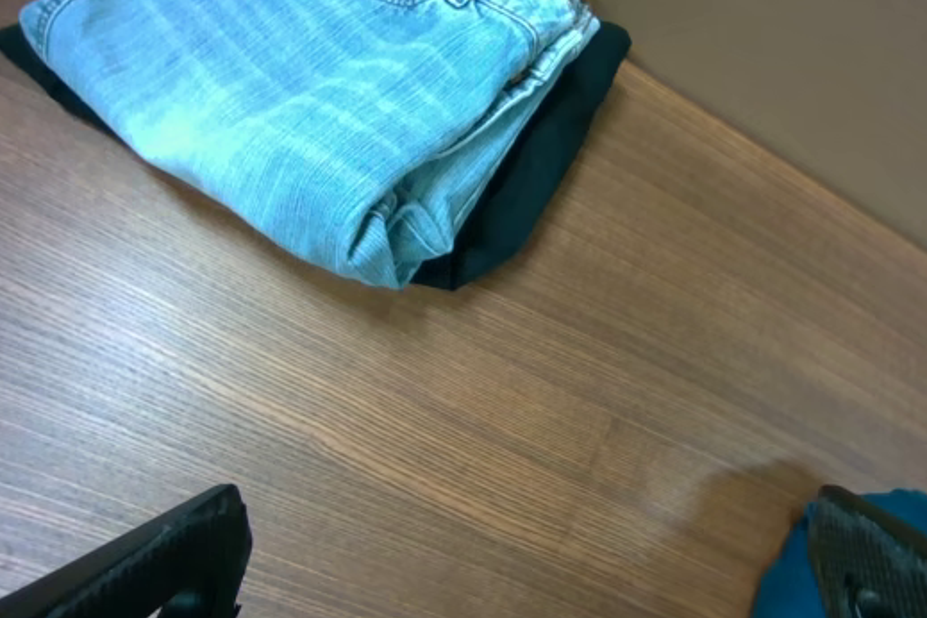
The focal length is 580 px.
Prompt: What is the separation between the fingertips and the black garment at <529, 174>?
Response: ~12.1 inches

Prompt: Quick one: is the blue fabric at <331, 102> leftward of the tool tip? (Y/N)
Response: Y

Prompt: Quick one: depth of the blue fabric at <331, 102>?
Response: ~11.5 inches

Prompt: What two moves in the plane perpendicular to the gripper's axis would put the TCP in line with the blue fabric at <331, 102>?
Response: left by 4.0 inches / up by 1.5 inches

